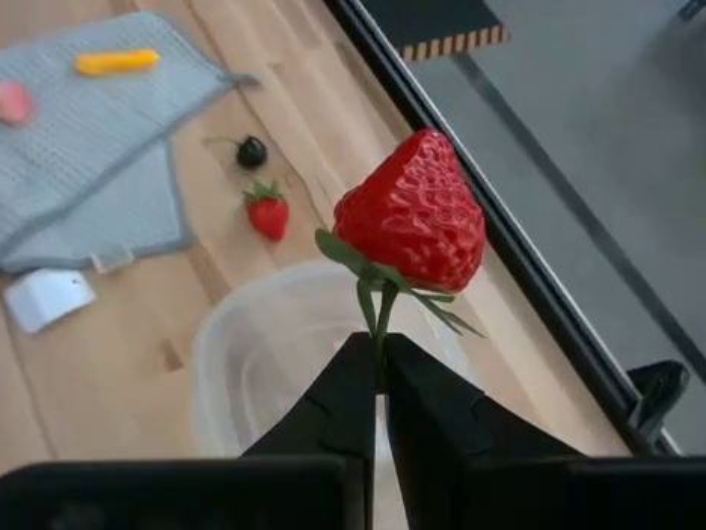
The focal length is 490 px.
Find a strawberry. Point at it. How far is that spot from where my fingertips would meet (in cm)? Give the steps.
Where the fingertips would meet: pixel (390, 355), depth ≈ 10.9 cm
Strawberry: pixel (266, 206), depth ≈ 37.2 cm
Forward = object depth - fingertip depth = 37.2 - 10.9 = 26.3 cm
Right of the fingertips ≈ -6.8 cm
Down from the fingertips ≈ -6.7 cm
Total distance = √(forward² + right² + down²) = √(26.3² + (-6.8)² + (-6.7)²) = 28.0 cm
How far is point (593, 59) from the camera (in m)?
2.080
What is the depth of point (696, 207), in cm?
188.0
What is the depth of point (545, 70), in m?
1.963
